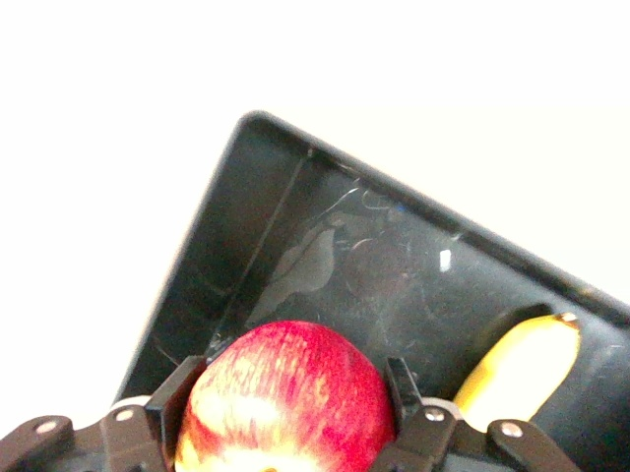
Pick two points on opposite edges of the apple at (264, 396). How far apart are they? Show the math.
Actual size: about 6.2 cm
Opposite edges: (190, 396), (387, 396)
Size in pixels = 387 - 190 = 197 px
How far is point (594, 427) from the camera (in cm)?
25.6
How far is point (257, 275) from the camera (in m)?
0.303
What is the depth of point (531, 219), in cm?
25.0
